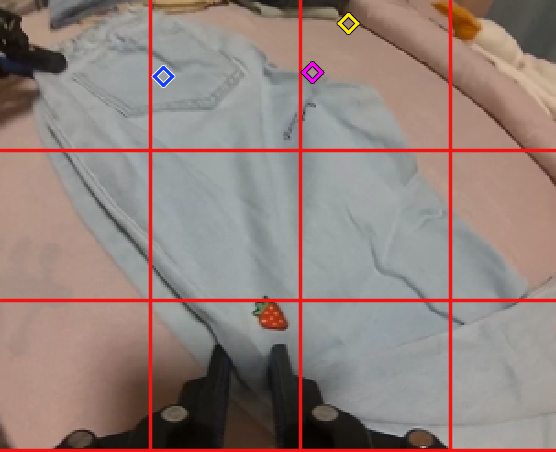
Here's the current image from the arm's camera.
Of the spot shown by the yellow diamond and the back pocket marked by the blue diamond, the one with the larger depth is the spot shown by the yellow diamond.
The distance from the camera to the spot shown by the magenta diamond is 11.8 inches.
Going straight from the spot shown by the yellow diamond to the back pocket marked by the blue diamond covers 17.8 inches.
